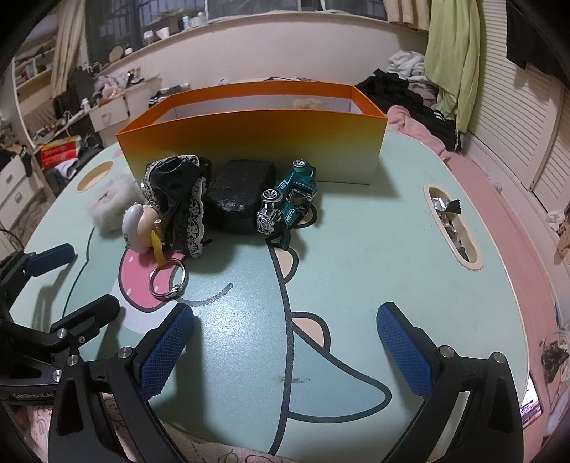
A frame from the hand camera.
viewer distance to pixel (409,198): 18 centimeters.
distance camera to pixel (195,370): 9 centimeters.
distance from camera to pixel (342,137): 15 centimeters.
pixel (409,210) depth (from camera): 17 centimeters.
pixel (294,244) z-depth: 14 centimeters.
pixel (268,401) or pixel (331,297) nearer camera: Pixel (268,401).
